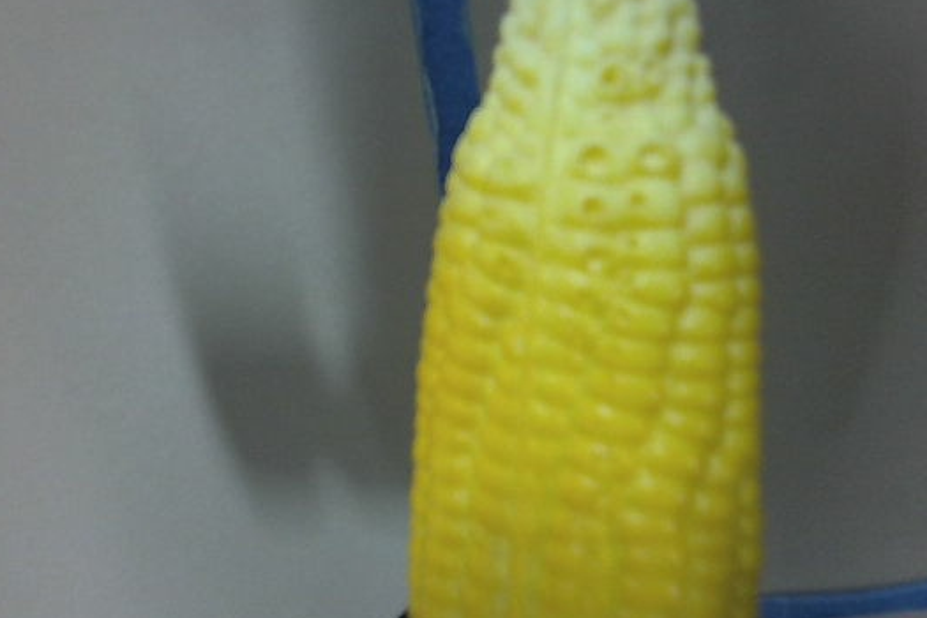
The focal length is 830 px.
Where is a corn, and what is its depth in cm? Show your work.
Position in the image: (585, 500)
Edge pixels: (429, 289), (758, 289)
Size in pixels = 758 - 429 = 329 px
Actual size: about 4.1 cm
Distance from the camera = focal length * actual size / size in pixels = 830 * 4.1 / 329 = 10.3 cm
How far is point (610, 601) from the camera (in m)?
0.099
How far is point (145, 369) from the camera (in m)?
0.172
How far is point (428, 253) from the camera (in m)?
0.164
